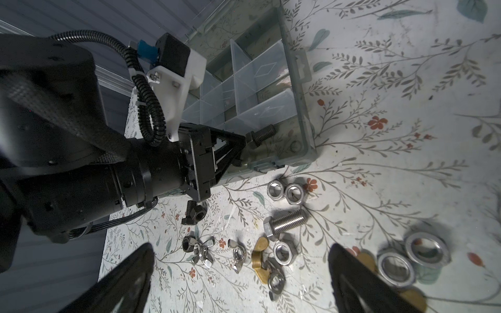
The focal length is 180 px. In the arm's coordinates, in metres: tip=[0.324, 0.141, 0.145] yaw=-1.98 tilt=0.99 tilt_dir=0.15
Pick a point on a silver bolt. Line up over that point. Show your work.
Silver bolt: pixel (287, 222)
Going straight down, the gripper lands at: (316, 232)
Error right in the image: about -0.027 m
Error up in the image: about 0.010 m
Image right, in the arm's axes = (cos(yaw), sin(yaw)) = (cos(-1.98), sin(-1.98)) = (-0.398, -0.917)
Image up, in the arm's axes = (-sin(yaw), cos(yaw)) = (0.917, -0.398)
Move = error right * image right + error up * image up = -0.027 * (-0.398, -0.917) + 0.010 * (0.917, -0.398) = (0.020, 0.021) m
New position = tip + move = (0.324, 0.141) + (0.020, 0.021) = (0.344, 0.162) m
Distance to move = sqrt(0.020^2 + 0.021^2) = 0.029 m
Lined up to begin with (within 0.02 m)? 0.029 >= 0.02, so no
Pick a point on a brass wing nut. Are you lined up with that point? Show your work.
Brass wing nut: pixel (259, 257)
Going straight down, the gripper lands at: (316, 232)
Error right in the image: about -0.071 m
Error up in the image: about -0.030 m
Image right, in the arm's axes = (cos(yaw), sin(yaw)) = (cos(-1.98), sin(-1.98)) = (-0.398, -0.917)
Image up, in the arm's axes = (-sin(yaw), cos(yaw)) = (0.917, -0.398)
Move = error right * image right + error up * image up = -0.071 * (-0.398, -0.917) + (-0.030) * (0.917, -0.398) = (0.001, 0.077) m
New position = tip + move = (0.324, 0.141) + (0.001, 0.077) = (0.325, 0.218) m
Distance to move = sqrt(0.001^2 + 0.077^2) = 0.077 m
Lined up (within 0.02 m)? 0.077 >= 0.02, so no
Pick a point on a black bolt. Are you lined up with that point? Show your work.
Black bolt: pixel (261, 133)
Going straight down, the gripper lands at: (316, 232)
Error right in the image: about -0.053 m
Error up in the image: about 0.119 m
Image right, in the arm's axes = (cos(yaw), sin(yaw)) = (cos(-1.98), sin(-1.98)) = (-0.398, -0.917)
Image up, in the arm's axes = (-sin(yaw), cos(yaw)) = (0.917, -0.398)
Move = error right * image right + error up * image up = -0.053 * (-0.398, -0.917) + 0.119 * (0.917, -0.398) = (0.130, 0.001) m
New position = tip + move = (0.324, 0.141) + (0.130, 0.001) = (0.454, 0.142) m
Distance to move = sqrt(0.130^2 + 0.001^2) = 0.130 m
Lined up (within 0.02 m)? 0.130 >= 0.02, so no
